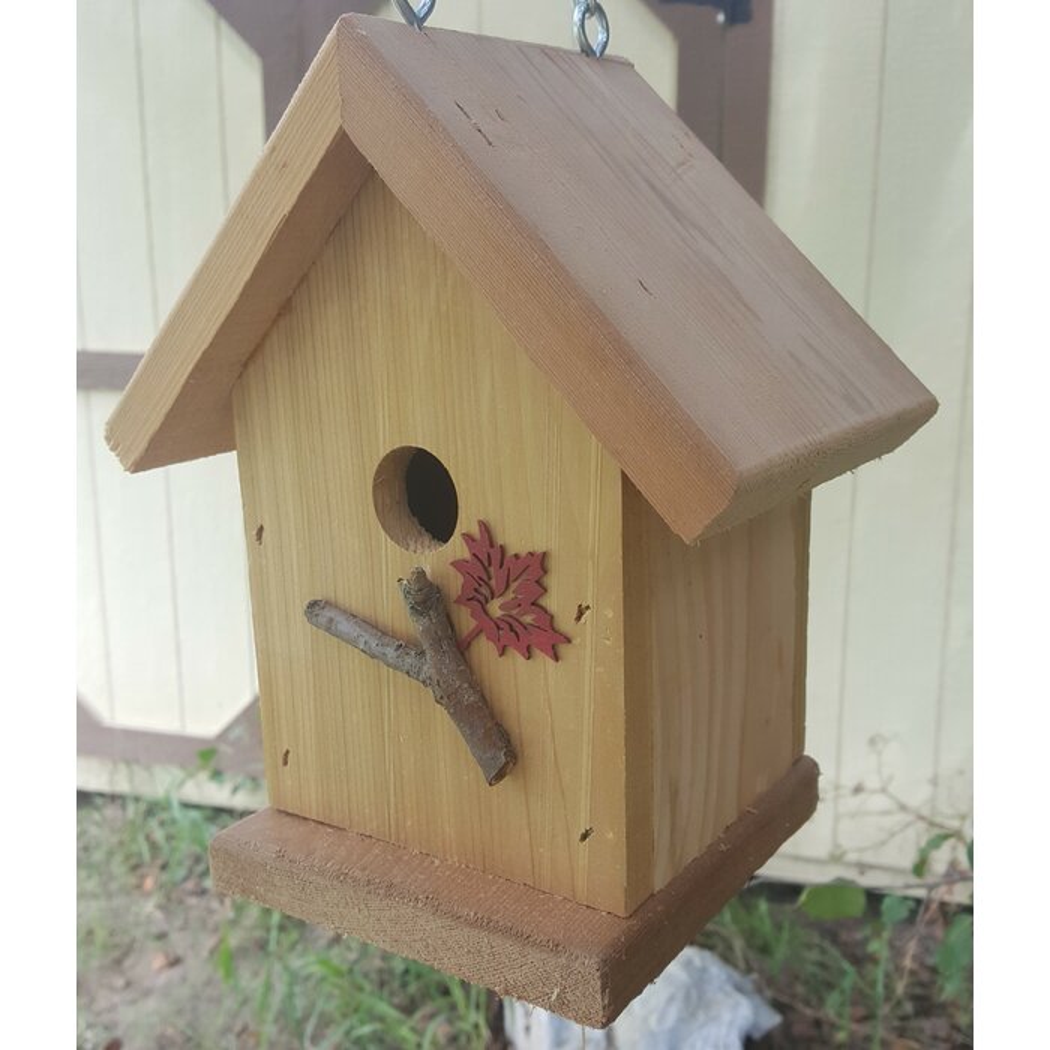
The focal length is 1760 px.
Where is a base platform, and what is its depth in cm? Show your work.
Position in the image: (495, 906)
Edges: (216, 888), (720, 906)
Apparent size = sqrt((720 - 216)**2 + (906 - 888)**2) = 504 px
Real size ~ 13.6 cm
Distance from the camera = focal length * real size / apparent size = 1760 * 13.6 / 504 = 47.5 cm
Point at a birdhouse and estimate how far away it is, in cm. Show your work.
Position in the image: (513, 503)
Edges: (476, 38), (566, 1013)
Apparent size = sqrt((566 - 476)**2 + (1013 - 38)**2) = 979 px
Real size ~ 25.7 cm
Distance from the camera = focal length * real size / apparent size = 1760 * 25.7 / 979 = 46.2 cm
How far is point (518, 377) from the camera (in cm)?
43.8
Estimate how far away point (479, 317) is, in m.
0.44
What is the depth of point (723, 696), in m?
0.49
